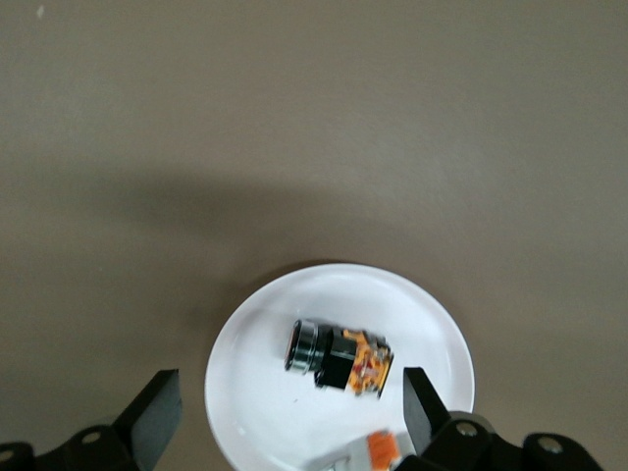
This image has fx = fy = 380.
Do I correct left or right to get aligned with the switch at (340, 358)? right
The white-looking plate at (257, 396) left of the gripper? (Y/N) Y
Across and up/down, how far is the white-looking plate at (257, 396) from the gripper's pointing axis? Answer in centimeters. 3.1 cm to the left and 6.8 cm down
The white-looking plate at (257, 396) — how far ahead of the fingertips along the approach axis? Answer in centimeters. 10.3 cm
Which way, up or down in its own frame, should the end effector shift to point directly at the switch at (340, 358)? down
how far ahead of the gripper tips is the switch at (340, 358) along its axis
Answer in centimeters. 7.4 cm
